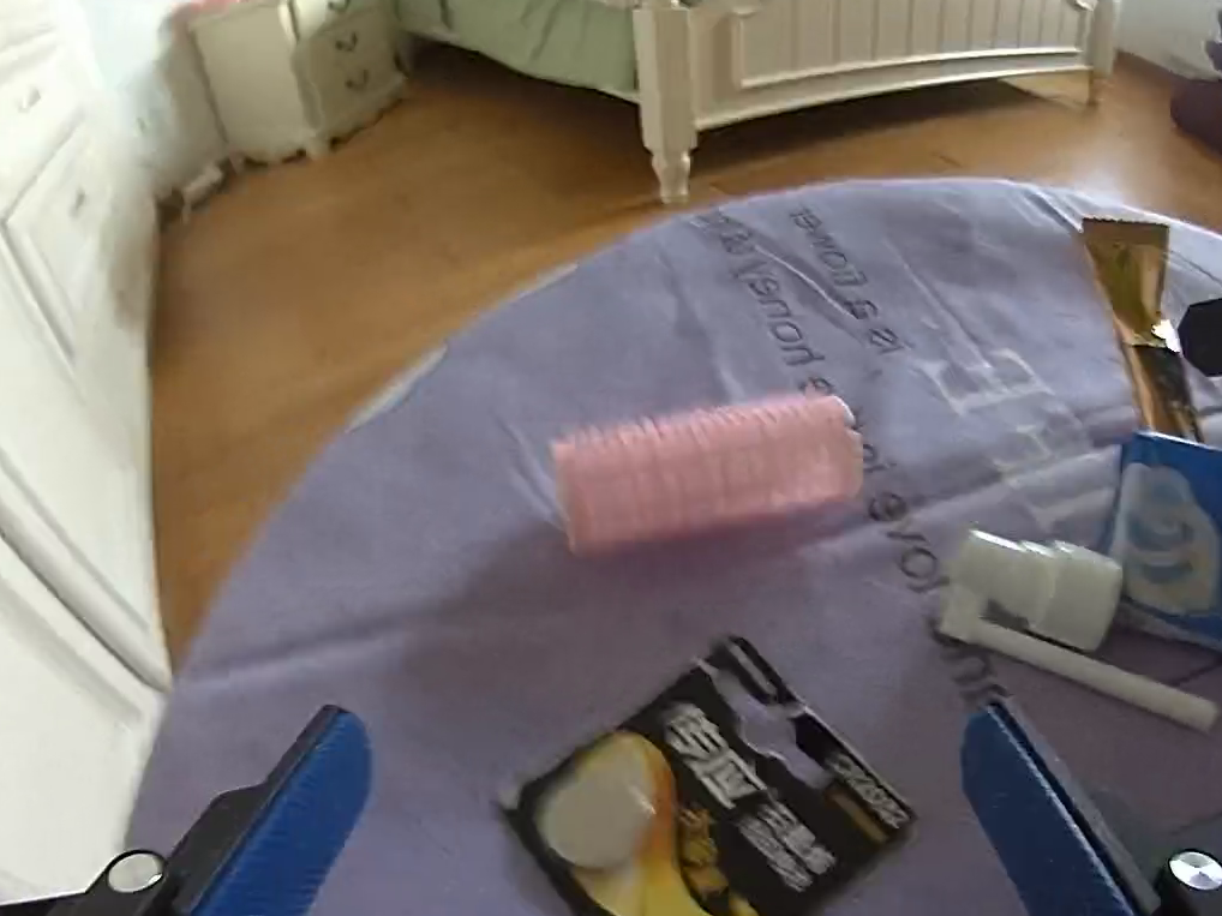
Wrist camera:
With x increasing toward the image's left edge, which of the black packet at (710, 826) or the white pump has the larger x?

The black packet

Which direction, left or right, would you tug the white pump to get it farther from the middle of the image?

Right

